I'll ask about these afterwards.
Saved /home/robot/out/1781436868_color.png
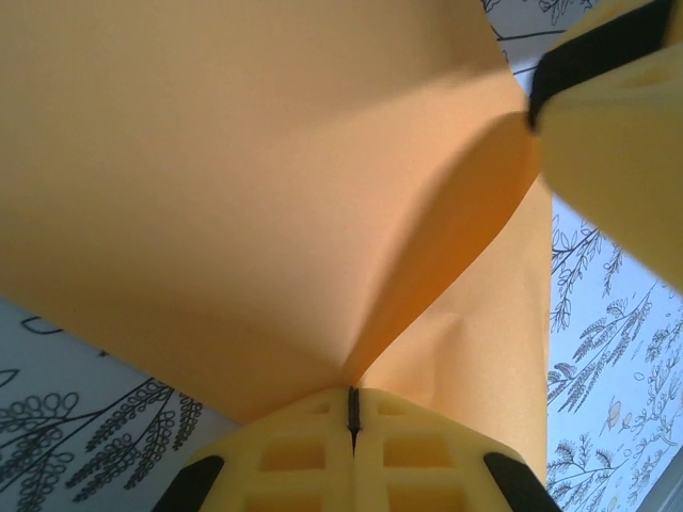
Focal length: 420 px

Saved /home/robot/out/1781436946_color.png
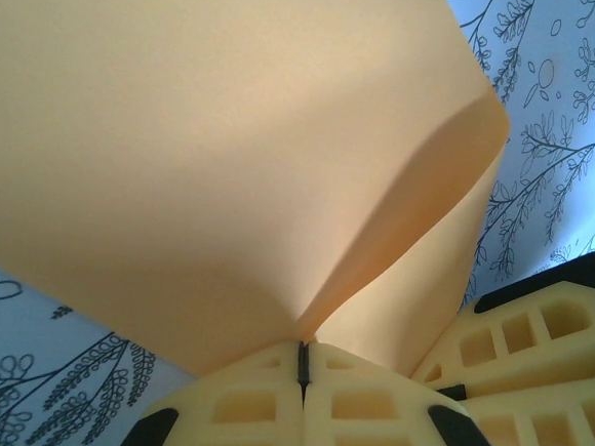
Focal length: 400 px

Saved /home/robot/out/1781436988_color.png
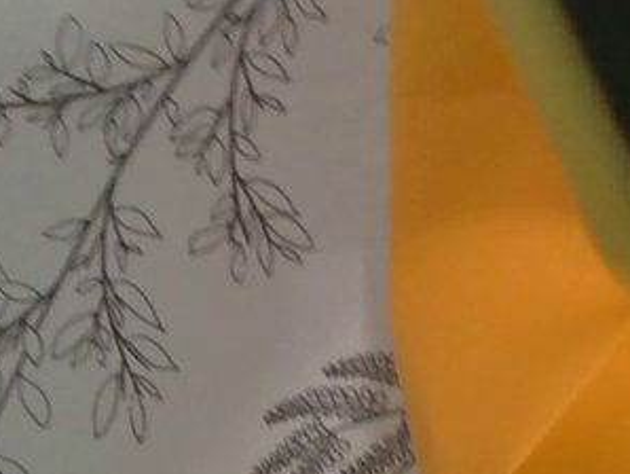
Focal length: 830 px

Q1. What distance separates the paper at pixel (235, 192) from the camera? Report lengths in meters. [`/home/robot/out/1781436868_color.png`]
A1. 0.070

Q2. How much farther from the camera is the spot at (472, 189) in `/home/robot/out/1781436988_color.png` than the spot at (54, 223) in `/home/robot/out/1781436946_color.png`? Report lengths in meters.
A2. 0.034

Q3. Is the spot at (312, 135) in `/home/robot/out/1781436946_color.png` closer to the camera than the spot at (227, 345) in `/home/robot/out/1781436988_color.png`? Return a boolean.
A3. True

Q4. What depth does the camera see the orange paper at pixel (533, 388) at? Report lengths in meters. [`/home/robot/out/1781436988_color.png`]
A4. 0.089

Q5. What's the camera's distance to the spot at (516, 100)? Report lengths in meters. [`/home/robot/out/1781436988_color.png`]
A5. 0.094

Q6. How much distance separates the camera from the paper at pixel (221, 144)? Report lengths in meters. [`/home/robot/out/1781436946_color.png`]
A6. 0.073

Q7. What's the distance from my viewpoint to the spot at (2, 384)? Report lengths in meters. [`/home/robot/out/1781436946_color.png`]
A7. 0.063

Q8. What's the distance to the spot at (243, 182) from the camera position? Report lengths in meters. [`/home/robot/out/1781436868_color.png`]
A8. 0.071

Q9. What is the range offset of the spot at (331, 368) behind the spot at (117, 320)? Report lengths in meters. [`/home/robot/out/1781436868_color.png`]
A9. 0.025

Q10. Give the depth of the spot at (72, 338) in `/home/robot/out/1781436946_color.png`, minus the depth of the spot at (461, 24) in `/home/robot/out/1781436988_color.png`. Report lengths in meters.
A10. -0.030

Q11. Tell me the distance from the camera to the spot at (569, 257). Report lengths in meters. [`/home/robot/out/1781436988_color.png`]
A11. 0.090

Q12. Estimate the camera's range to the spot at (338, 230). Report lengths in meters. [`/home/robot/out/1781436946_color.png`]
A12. 0.092

